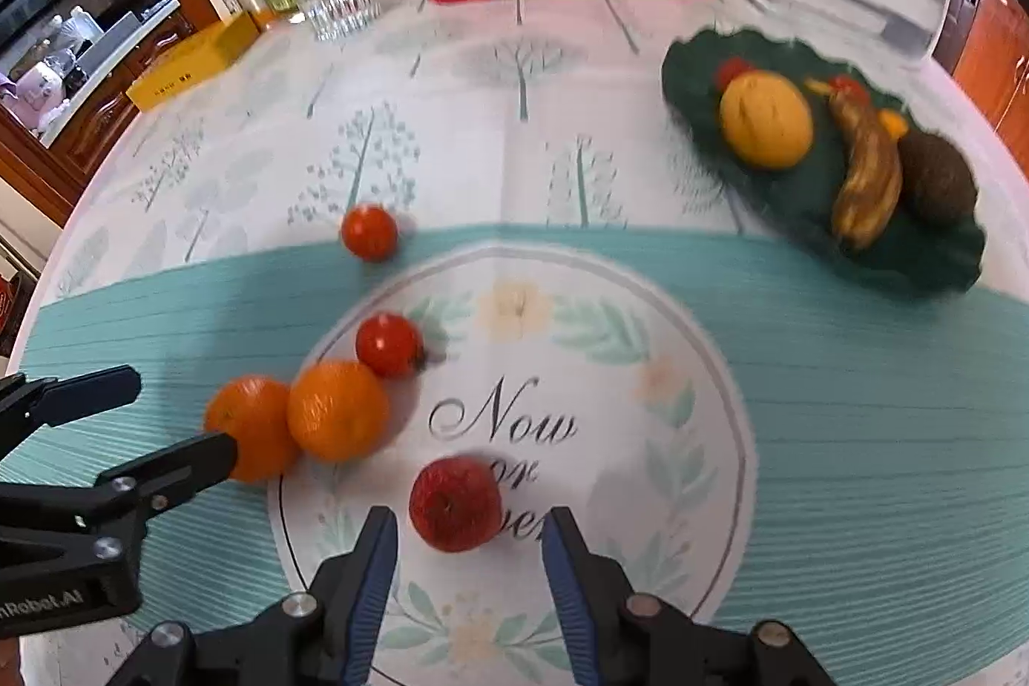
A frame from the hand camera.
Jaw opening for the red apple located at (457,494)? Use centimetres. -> 3.2 cm
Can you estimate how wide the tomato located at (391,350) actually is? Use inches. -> 1.1 in
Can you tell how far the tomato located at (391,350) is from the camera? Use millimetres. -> 175 mm
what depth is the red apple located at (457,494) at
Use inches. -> 5.7 in
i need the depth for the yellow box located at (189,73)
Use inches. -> 14.6 in
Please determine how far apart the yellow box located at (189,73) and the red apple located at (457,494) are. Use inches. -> 23.6 in
